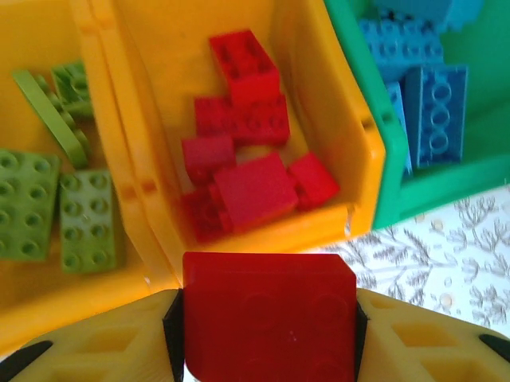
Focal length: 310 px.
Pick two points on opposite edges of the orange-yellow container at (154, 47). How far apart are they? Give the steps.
True size ≈ 12.9 cm
Opposite edges: (103, 143), (357, 87)
Size in the image = √((357 − 103)² + (143 − 87)²) = 260 px
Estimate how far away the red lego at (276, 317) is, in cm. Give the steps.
True size ≈ 4.3 cm
Opposite edges: (184, 317), (355, 317)
Size in the image = 355 − 184 = 171 px
Distance = focal length × true size / size in the image = 310 × 4.3 / 171 = 7.8 cm
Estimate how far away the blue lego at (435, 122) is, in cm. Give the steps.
True size ≈ 6.3 cm
Opposite edges: (435, 66), (435, 164)
Size in the image = 164 − 66 = 98 px
Distance = focal length × true size / size in the image = 310 × 6.3 / 98 = 19.9 cm
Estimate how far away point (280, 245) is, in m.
0.18
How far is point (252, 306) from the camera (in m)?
0.08
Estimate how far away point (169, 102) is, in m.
0.23
